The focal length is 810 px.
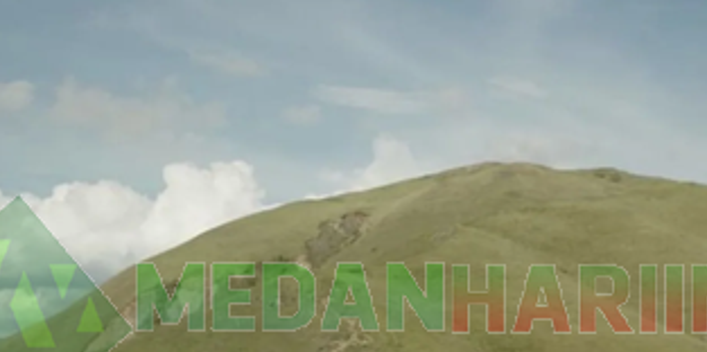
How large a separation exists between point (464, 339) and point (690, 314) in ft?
83.4

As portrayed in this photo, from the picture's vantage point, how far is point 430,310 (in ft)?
160

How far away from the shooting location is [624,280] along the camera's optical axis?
208 ft

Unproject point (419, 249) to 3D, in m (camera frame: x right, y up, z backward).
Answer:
(5.24, -5.91, -63.49)

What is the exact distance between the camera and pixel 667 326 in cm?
5947

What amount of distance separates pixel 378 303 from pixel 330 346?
5.45m

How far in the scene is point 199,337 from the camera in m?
55.1

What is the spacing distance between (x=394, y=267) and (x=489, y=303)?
743cm

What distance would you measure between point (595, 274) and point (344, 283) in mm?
24382

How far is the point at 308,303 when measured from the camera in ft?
182

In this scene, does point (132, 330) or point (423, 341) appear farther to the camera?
point (132, 330)

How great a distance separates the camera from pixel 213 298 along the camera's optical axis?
66.9 metres

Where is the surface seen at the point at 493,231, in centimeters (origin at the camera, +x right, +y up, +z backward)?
(1373, -552, -7818)

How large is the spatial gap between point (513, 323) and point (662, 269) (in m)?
25.2

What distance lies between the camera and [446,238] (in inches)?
2523

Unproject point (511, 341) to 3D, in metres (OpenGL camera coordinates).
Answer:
(9.36, -9.84, -46.58)

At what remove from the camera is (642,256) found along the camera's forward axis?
69.3m

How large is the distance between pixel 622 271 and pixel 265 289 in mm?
29504

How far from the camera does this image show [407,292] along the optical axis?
50.0 metres
